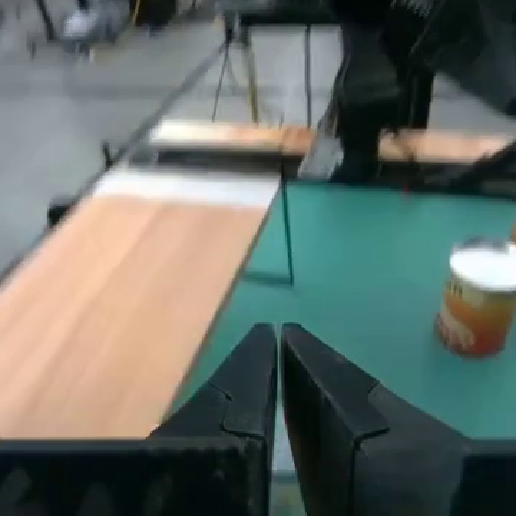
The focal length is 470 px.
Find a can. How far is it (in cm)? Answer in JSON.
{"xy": [490, 263], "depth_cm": 40.6}
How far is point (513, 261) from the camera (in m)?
0.403
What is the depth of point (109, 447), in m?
0.035
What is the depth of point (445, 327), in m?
0.448
